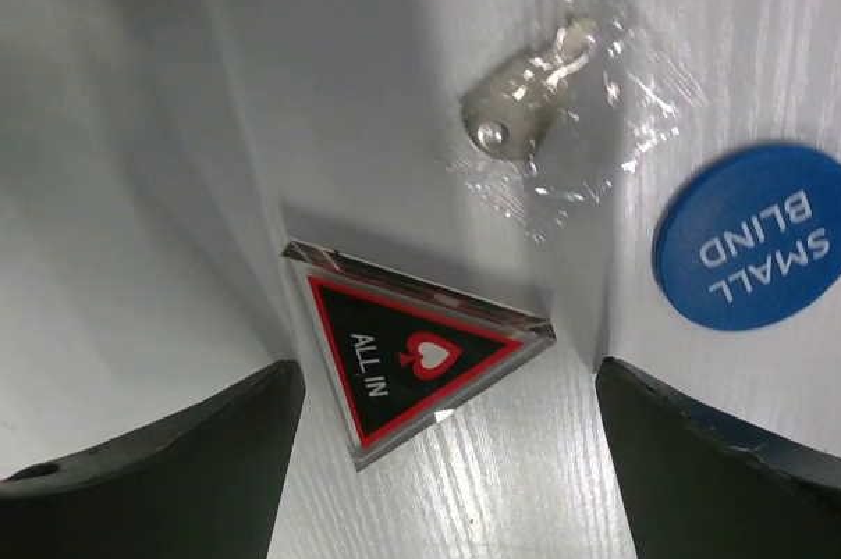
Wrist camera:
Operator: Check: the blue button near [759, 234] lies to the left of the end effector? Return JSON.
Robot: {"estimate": false}
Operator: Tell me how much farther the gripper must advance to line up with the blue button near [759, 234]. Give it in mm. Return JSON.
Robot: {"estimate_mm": 15}
